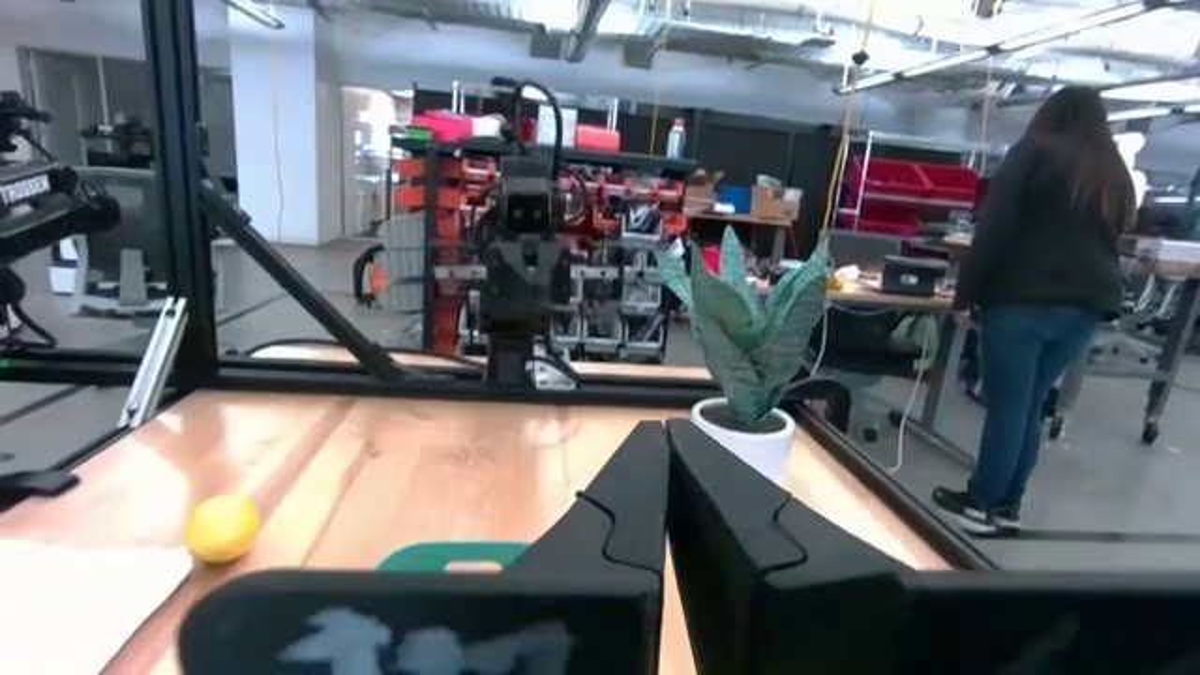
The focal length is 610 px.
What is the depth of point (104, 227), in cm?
87.9
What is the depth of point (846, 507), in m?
0.558
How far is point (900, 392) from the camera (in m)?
3.420
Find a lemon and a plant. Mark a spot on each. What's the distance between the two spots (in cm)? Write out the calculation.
Lemon: pixel (222, 524), depth: about 39.9 cm
Plant: pixel (752, 330), depth: about 49.5 cm
Offset across the image: about 39.6 cm
Depth offset = 49.5 - 39.9 = 9.6 cm
Distance = sqrt(offset across the image^2 + depth offset^2) = sqrt(39.6^2 + 9.6^2) = 40.7 cm
